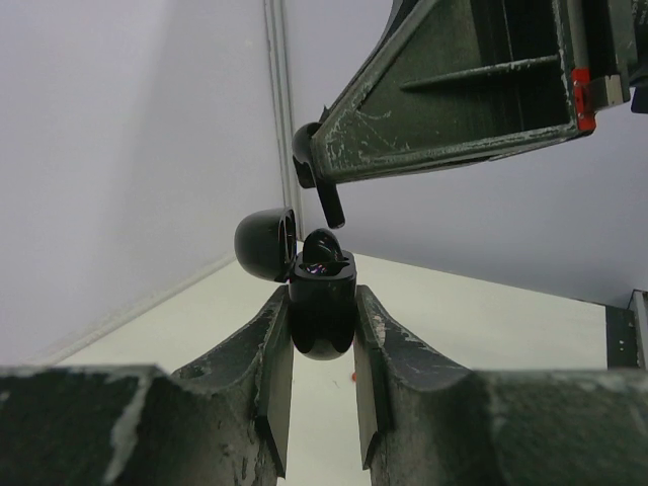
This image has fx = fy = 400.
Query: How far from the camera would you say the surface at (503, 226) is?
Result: 766 millimetres.
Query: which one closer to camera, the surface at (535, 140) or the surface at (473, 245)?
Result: The surface at (535, 140).
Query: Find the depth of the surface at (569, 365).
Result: 534 millimetres.
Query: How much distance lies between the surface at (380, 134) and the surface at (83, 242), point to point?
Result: 624 millimetres.
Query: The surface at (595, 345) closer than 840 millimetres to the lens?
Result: Yes.
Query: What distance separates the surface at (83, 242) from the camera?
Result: 599 millimetres.
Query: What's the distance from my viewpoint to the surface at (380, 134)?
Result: 115 millimetres.
